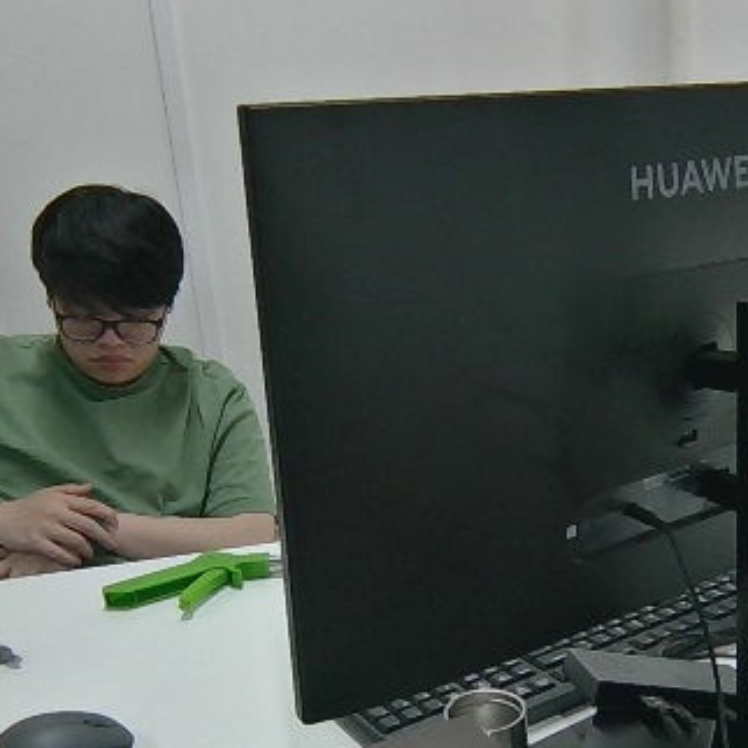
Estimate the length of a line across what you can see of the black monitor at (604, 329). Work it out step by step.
Real size ≈ 30.9 cm
Endpoints: (594, 92), (617, 612)
Size in pixels = √((617 - 594)² + (612 - 92)²) = 521 px
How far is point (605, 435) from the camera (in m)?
0.628
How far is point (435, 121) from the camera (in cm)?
50.5
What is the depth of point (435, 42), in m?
2.209
